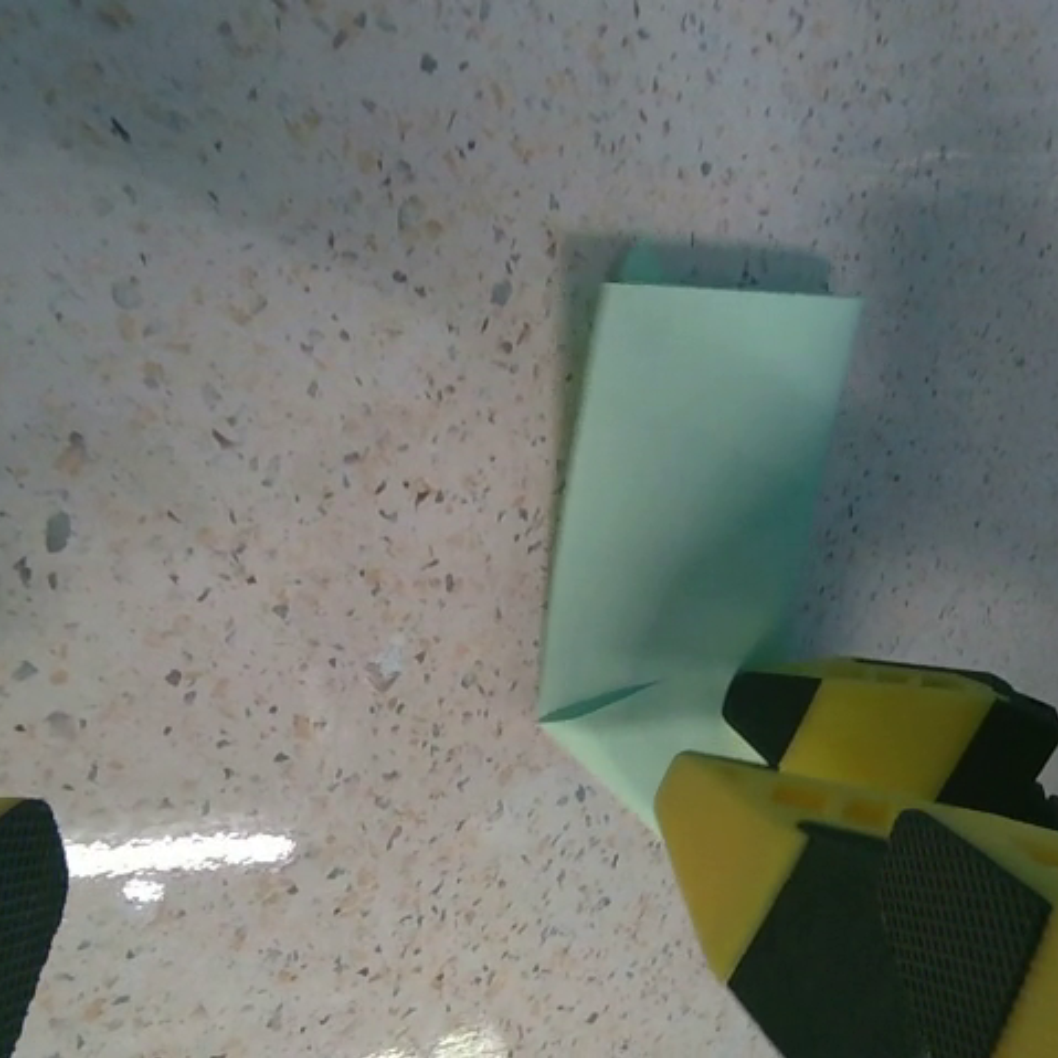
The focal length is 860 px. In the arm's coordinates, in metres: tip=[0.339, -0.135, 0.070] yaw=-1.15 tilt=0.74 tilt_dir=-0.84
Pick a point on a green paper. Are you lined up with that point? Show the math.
Green paper: pixel (712, 392)
Going straight down, the gripper lands at: (226, 666)
Gap right in the picture ≈ 0.123 m
Gap up in the picture ≈ 0.036 m
Picture right, in the arm's axes = (cos(yaw), sin(yaw)) = (cos(-1.15), sin(-1.15)) = (0.408, -0.913)
Picture up, in the arm's axes = (-sin(yaw), cos(yaw)) = (0.913, 0.408)
Move = gap right · picture right + gap up · picture up = 0.123 · (0.408, -0.913) + 0.036 · (0.913, 0.408) = (0.083, -0.098) m
Goal = tip + move = (0.339, -0.135) + (0.083, -0.098) = (0.422, -0.233) m
Distance to move = √(0.083² + (-0.098)²) = 0.128 m
Lined up (within 0.02 m)? 0.128 ≥ 0.02, so no
